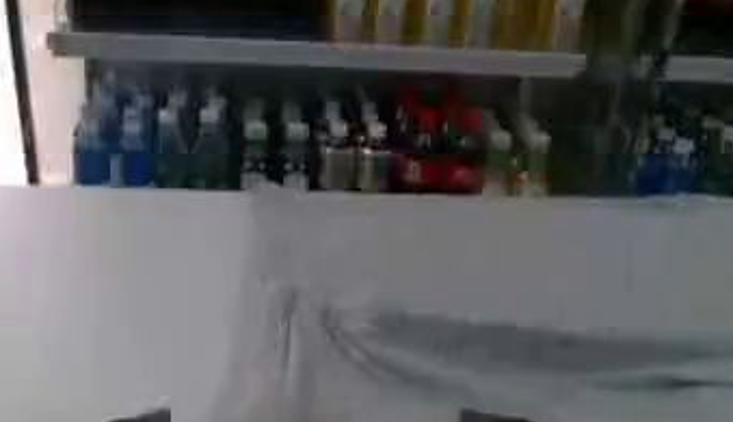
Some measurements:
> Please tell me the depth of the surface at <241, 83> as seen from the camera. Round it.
It's 141 cm away.
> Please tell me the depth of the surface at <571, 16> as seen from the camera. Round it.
It's 123 cm away.
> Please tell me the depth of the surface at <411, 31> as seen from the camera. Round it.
It's 122 cm away.
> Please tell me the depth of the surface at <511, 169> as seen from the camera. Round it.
It's 134 cm away.
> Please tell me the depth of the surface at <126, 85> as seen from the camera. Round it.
It's 137 cm away.
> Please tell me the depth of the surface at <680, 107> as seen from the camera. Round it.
It's 148 cm away.
